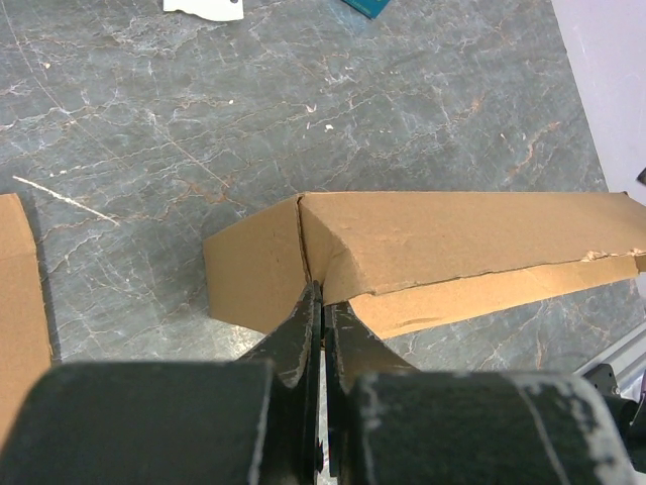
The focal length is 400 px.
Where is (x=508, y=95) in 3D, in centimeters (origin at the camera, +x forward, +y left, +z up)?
(54.4, -24.8, 20.5)

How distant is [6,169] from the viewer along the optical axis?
0.260 m

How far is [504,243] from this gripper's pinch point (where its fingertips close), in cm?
7.5

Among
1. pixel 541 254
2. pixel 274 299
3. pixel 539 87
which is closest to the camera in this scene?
pixel 541 254

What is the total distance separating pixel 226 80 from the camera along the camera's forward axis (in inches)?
13.60

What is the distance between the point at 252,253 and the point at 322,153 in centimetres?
20.2

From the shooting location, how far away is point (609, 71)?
625mm

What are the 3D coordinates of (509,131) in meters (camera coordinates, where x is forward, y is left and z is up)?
(0.531, -0.243, 0.151)

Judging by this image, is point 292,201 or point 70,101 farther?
point 70,101

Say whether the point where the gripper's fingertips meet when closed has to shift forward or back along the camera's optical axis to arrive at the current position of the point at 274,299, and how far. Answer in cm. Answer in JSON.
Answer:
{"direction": "forward", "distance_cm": 3.8}

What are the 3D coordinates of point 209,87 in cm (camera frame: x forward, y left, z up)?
(33.7, 10.3, 13.3)

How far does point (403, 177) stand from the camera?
426 mm

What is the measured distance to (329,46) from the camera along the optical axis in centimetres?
40.7

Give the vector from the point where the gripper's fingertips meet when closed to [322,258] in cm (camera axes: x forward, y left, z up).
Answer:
(-0.8, 0.0, 1.4)

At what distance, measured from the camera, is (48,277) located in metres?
0.261

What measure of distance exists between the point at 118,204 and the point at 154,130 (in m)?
0.066

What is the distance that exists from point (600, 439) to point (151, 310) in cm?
30.0

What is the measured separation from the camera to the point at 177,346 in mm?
292

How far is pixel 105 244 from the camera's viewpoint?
0.280 meters

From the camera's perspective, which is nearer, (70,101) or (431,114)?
(70,101)

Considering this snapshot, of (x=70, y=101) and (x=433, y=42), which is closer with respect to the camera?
(x=70, y=101)

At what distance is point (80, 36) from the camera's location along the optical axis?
294mm

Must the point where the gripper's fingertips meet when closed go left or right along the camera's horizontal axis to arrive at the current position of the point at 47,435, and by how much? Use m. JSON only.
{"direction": "left", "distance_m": 0.019}

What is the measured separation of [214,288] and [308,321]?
0.650 ft

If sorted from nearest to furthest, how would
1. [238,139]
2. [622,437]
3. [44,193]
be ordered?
[44,193] < [238,139] < [622,437]

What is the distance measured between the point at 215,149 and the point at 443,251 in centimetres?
24.8

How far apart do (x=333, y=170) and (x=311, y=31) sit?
14.6cm
